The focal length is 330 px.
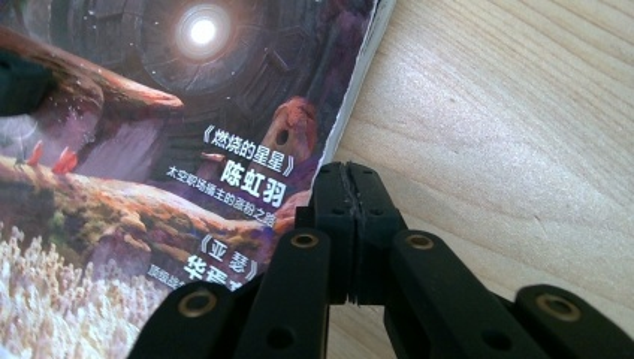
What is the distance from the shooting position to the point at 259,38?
0.10m

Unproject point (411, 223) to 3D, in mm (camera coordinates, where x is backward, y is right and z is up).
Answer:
(-106, 31, -14)

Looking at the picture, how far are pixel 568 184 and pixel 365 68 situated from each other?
7.4 cm

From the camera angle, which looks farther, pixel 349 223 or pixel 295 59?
pixel 295 59

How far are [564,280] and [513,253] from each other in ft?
0.05

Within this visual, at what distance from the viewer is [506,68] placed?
0.11m

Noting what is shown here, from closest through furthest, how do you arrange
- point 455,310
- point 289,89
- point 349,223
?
point 455,310, point 349,223, point 289,89

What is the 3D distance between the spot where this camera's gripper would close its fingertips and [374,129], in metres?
0.03

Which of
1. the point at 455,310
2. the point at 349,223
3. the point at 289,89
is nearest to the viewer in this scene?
the point at 455,310

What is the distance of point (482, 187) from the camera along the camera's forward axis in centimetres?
10.3

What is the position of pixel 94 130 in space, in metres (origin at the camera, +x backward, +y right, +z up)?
(-0.106, -0.072, 0.016)

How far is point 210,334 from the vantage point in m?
0.05

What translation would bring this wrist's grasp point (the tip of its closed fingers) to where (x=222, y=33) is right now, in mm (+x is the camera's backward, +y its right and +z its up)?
(-1, -42, 60)

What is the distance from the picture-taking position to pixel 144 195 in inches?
4.00

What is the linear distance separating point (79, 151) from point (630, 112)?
0.574 ft

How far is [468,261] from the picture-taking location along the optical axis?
0.10 meters

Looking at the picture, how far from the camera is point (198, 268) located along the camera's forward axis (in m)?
0.10

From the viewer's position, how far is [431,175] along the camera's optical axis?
0.11m

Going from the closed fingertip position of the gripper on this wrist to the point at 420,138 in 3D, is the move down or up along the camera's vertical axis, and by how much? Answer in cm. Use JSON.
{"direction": "up", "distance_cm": 2.2}

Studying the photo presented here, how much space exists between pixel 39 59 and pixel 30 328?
8.9 centimetres

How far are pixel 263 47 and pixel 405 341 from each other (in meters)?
0.09

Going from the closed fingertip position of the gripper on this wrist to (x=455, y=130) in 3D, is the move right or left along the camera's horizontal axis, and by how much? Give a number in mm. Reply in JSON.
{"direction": "right", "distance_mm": 37}

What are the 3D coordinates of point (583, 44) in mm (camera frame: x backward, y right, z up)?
(-103, 86, 44)

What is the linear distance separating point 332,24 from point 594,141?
8.8cm

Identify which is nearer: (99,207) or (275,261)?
(275,261)

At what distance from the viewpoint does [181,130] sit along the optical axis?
101 millimetres

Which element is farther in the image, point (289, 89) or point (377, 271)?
point (289, 89)
